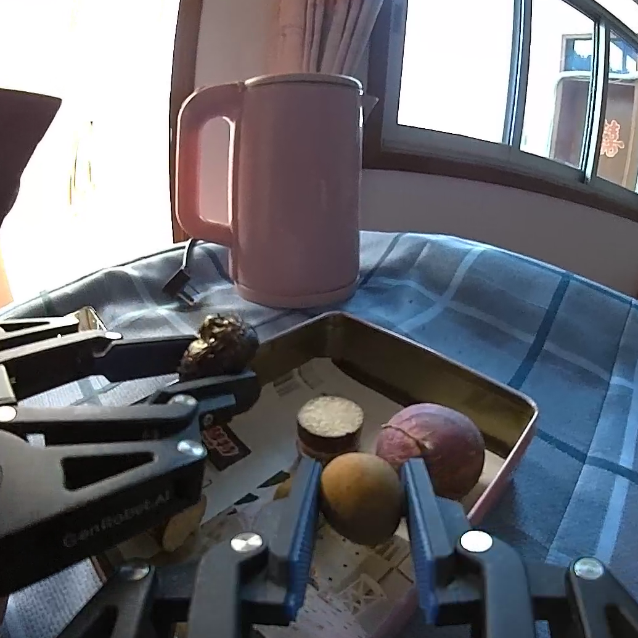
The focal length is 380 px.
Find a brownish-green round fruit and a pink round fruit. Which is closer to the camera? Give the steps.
Brownish-green round fruit: at (360, 486), depth ≈ 10.3 cm
Pink round fruit: at (432, 433), depth ≈ 15.8 cm
Depths: 10.3 < 15.8
Closer to the camera: brownish-green round fruit
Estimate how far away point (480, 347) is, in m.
0.318
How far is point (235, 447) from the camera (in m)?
0.202
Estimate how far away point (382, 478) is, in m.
0.106
